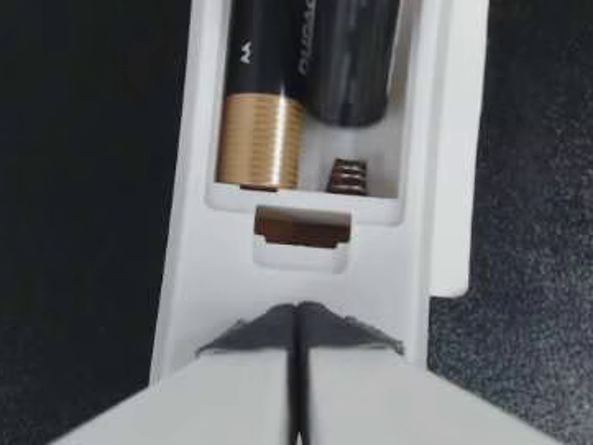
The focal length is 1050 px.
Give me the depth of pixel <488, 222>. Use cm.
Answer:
19.3 cm.
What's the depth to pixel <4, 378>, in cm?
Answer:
18.9 cm.
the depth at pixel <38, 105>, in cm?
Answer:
19.4 cm.
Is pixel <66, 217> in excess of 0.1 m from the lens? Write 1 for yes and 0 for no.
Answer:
1
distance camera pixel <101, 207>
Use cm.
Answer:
19.2 cm.
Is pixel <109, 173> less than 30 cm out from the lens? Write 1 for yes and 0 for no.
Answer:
1
